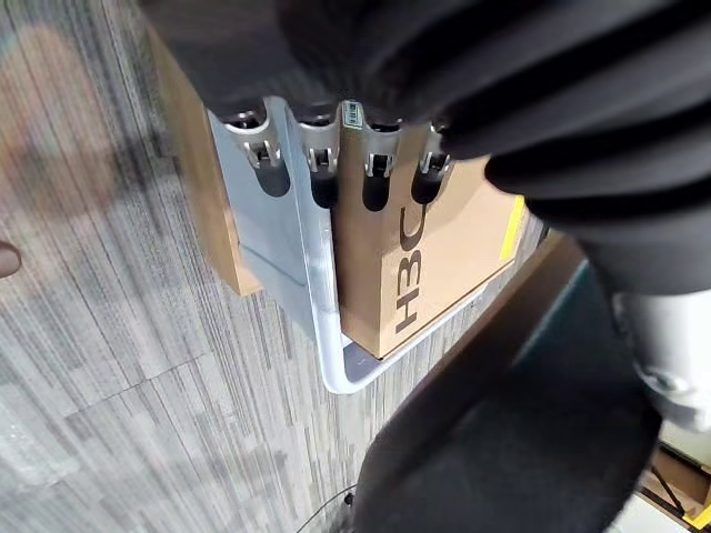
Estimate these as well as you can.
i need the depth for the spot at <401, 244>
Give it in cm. 33.3 cm
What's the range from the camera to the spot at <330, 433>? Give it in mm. 1340 mm
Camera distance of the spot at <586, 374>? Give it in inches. 4.5 in
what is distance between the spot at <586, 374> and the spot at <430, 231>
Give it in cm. 25.6 cm
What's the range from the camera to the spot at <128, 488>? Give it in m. 0.854 m
